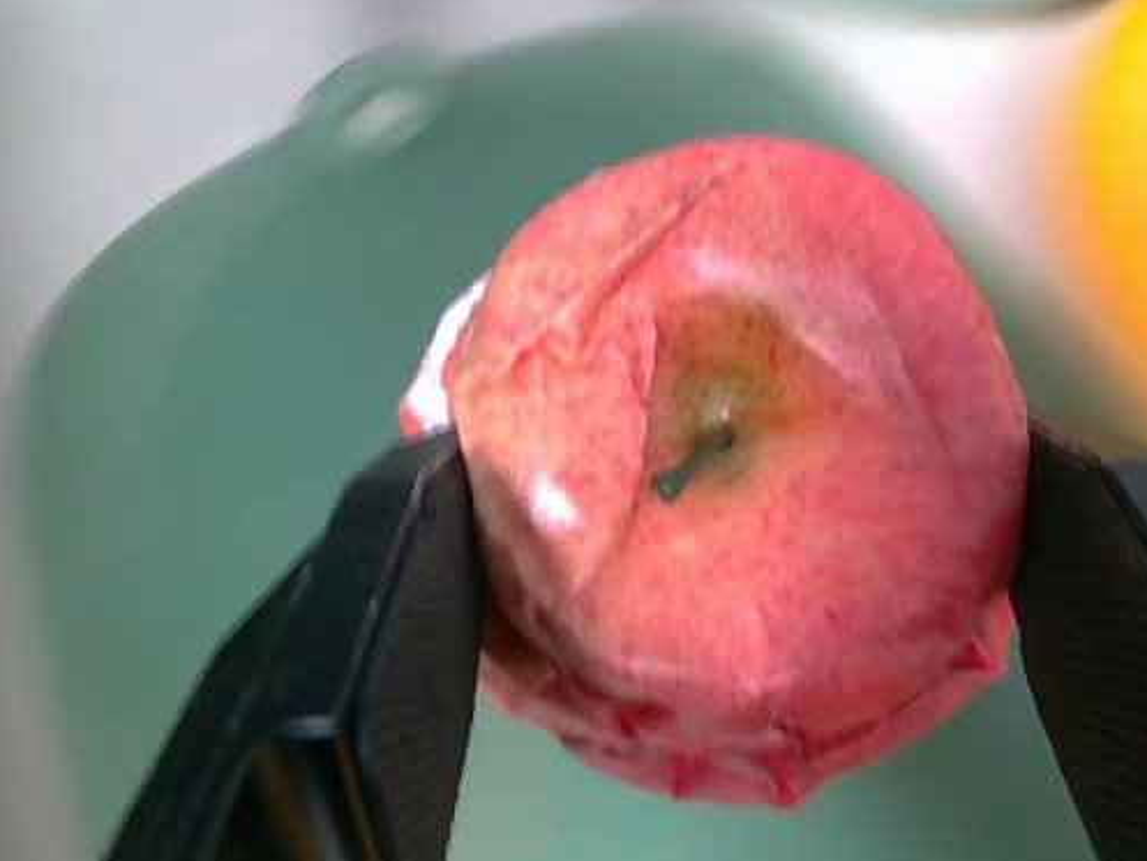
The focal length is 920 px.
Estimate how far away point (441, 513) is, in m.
0.078
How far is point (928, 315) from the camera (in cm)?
8.9
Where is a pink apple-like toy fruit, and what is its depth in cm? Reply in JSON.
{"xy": [728, 384], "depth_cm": 8.8}
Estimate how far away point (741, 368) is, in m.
0.088
